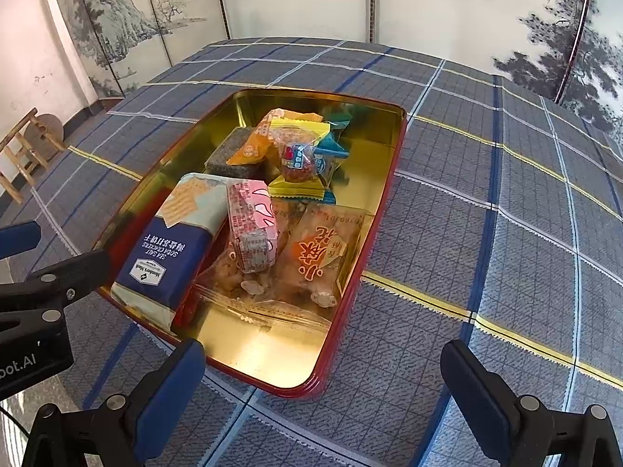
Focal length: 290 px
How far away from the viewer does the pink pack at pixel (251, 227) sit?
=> 0.15 m
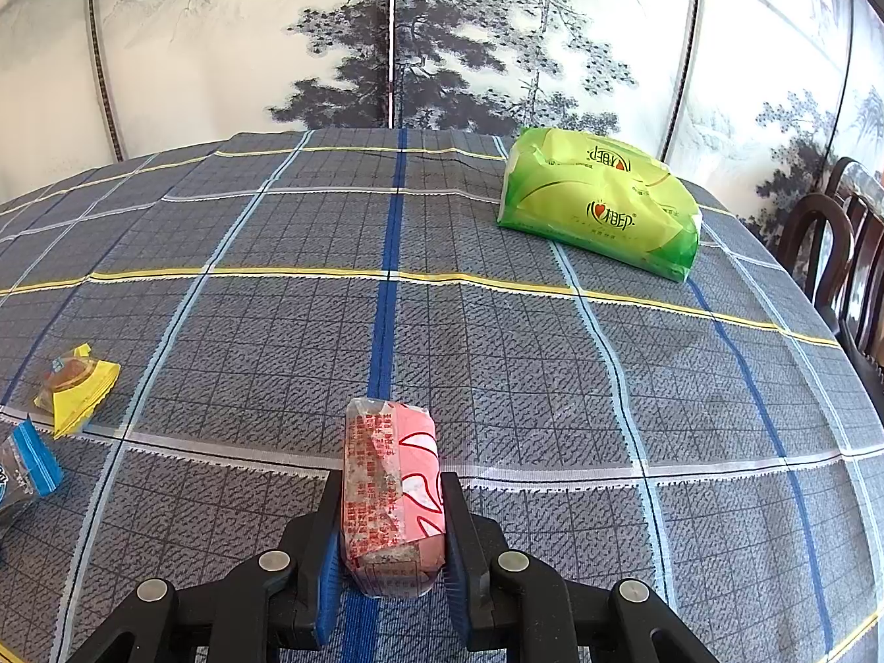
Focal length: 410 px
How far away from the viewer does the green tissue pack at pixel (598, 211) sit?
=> 0.20 m
